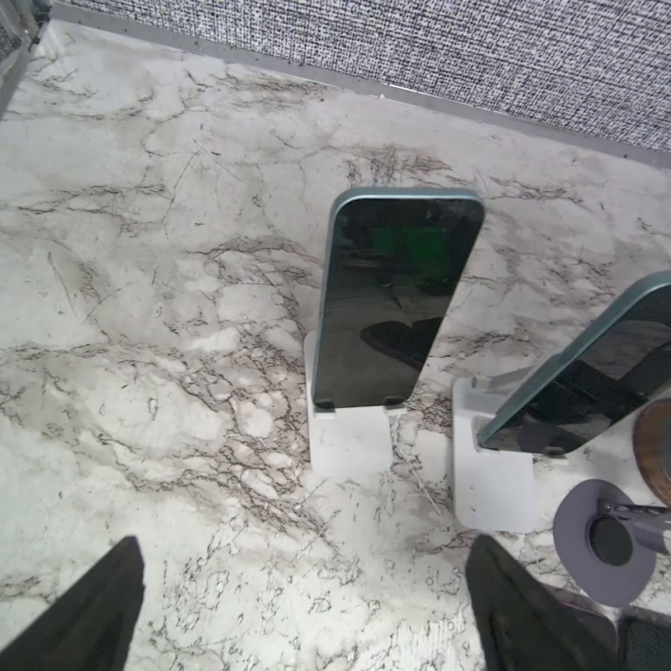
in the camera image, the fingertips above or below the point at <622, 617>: Above.
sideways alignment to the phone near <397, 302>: 2.0 inches to the right.
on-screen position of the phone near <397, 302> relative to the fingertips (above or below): Above.
